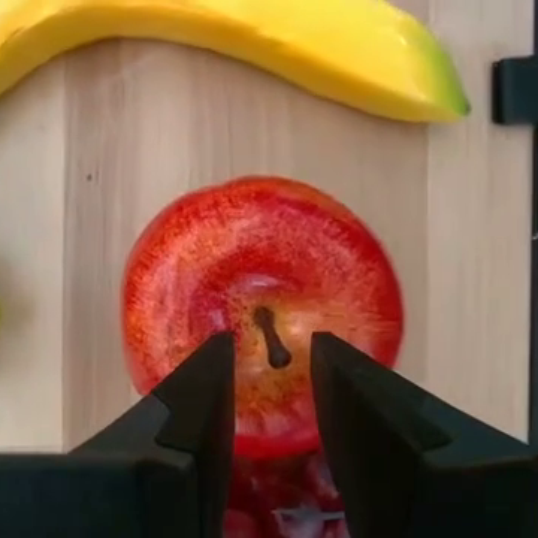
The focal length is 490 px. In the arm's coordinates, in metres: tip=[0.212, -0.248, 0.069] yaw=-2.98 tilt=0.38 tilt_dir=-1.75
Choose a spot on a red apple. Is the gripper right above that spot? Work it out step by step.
Red apple: at (257, 263)
Going straight down, the gripper lands at: (266, 354)
Error right in the image ≈ -0.002 m
Error up in the image ≈ 0.022 m
Image right, in the arm's axes = (cos(yaw), sin(yaw)) = (cos(-2.98), sin(-2.98)) = (-0.987, -0.161)
Image up, in the arm's axes = (-sin(yaw), cos(yaw)) = (0.161, -0.987)
Move = error right × image right + error up × image up = -0.002 × (-0.987, -0.161) + 0.022 × (0.161, -0.987) = (0.006, -0.021) m
Goal = tip + move = (0.212, -0.248) + (0.006, -0.021) = (0.218, -0.269) m
Length of the move = √(0.006² + (-0.021)²) = 0.022 m
Lined up (within 0.02 m)? 0.022 ≥ 0.02, so no
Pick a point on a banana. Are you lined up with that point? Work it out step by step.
Banana: at (347, 47)
Going straight down, the gripper lands at: (266, 354)
Error right in the image ≈ 0.036 m
Error up in the image ≈ 0.094 m
Image right, in the arm's axes = (cos(yaw), sin(yaw)) = (cos(-2.98), sin(-2.98)) = (-0.987, -0.161)
Image up, in the arm's axes = (-sin(yaw), cos(yaw)) = (0.161, -0.987)
Move = error right × image right + error up × image up = 0.036 × (-0.987, -0.161) + 0.094 × (0.161, -0.987) = (-0.020, -0.099) m
Goal = tip + move = (0.212, -0.248) + (-0.020, -0.099) = (0.192, -0.347) m
Length of the move = √((-0.020)² + (-0.099)²) = 0.101 m
Lined up (within 0.02 m)? 0.101 ≥ 0.02, so no
